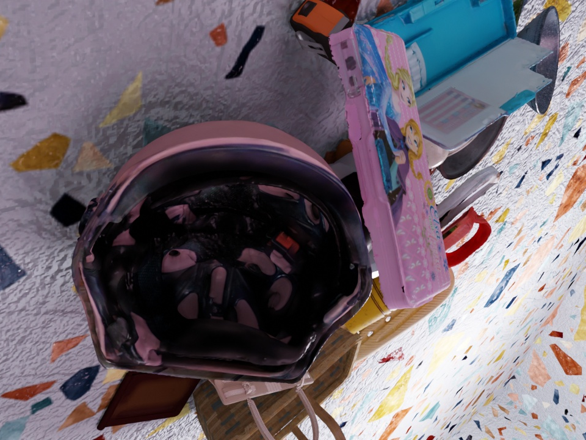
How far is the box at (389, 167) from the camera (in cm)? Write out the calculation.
Edges: (363, 25), (417, 307)
Actual span ≈ 26.0 cm
Span in pixels = √((417 − 363)² + (307 − 25)²) = 287 px
Focal length ≈ 560 px
Distance from the camera = focal length × actual span ÷ span in pixels = 560 × 26.0 ÷ 287 = 50.7 cm
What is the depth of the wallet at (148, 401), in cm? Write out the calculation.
Edges: (97, 428), (199, 379)
Actual span ≈ 14.1 cm
Span in pixels = √((199 − 97)² + (428 − 379)²) = 113 px
Distance from the camera = focal length × actual span ÷ span in pixels = 560 × 14.1 ÷ 113 = 69.9 cm
